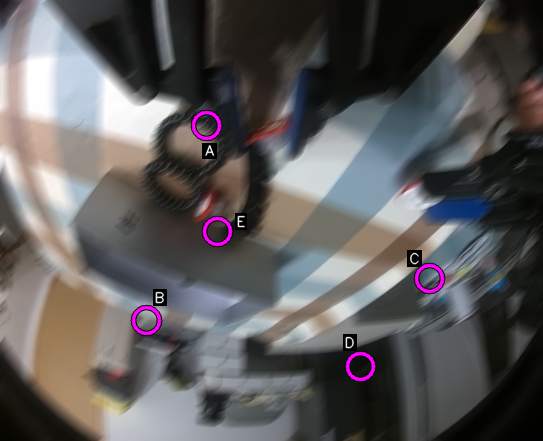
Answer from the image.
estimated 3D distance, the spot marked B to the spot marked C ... 155.1 cm
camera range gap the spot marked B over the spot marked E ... 87.3 cm
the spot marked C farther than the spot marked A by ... 44.4 cm
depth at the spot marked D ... 157.6 cm
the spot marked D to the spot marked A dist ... 253.5 cm
